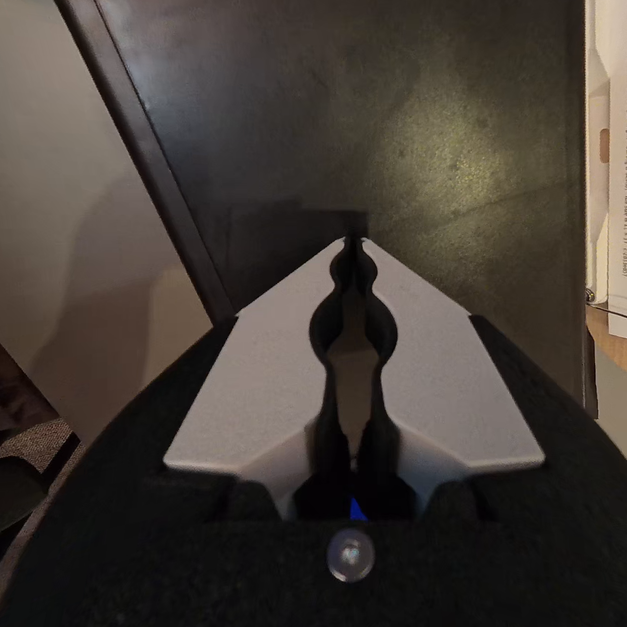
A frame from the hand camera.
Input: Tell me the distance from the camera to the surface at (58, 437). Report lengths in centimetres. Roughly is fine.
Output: 137
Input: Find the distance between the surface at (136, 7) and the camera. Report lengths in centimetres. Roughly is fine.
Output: 12
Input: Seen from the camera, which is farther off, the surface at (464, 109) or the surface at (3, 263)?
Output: surface at (3, 263)
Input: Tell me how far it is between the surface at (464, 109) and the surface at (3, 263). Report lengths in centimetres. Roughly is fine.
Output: 43
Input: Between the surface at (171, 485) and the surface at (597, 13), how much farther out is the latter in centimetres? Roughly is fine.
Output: 11
